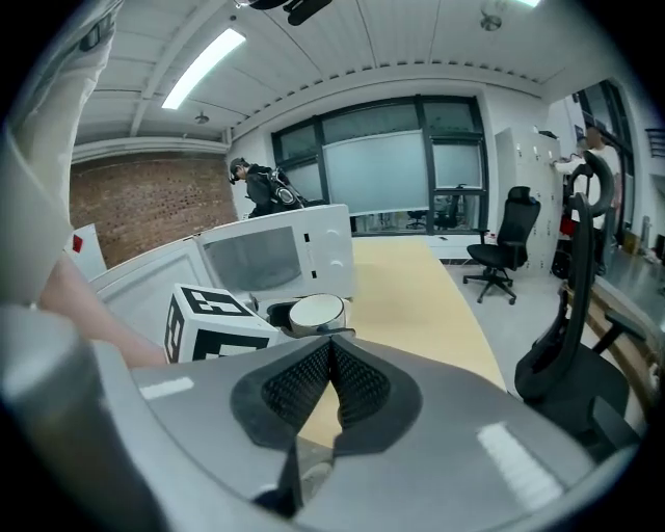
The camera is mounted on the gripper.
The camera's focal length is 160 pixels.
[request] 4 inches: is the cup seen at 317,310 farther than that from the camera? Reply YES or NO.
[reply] YES
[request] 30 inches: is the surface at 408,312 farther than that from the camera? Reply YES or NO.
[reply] NO
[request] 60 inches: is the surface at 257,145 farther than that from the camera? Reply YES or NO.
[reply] YES
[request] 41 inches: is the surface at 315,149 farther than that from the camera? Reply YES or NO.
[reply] YES
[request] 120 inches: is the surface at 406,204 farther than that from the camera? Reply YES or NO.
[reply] NO
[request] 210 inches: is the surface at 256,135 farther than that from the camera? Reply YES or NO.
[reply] NO
